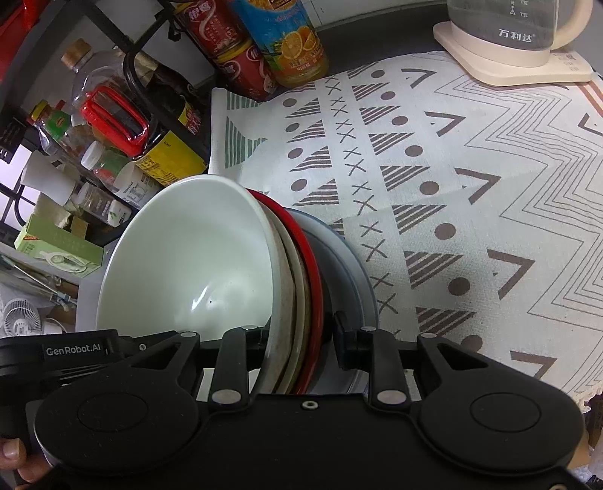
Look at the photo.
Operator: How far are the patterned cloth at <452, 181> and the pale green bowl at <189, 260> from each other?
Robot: 21.8 centimeters
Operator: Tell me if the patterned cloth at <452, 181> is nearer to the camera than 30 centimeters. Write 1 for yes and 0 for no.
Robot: 1
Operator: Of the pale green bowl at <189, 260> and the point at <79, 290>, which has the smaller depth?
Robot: the pale green bowl at <189, 260>
